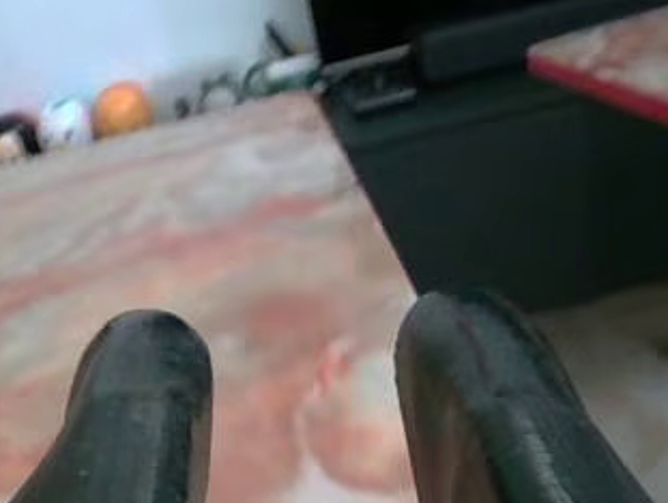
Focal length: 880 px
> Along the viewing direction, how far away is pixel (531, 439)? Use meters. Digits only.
0.071
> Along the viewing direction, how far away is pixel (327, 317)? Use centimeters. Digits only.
43.3
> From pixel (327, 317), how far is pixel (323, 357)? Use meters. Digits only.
0.039
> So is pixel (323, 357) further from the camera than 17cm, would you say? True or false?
true
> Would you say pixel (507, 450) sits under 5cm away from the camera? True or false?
false
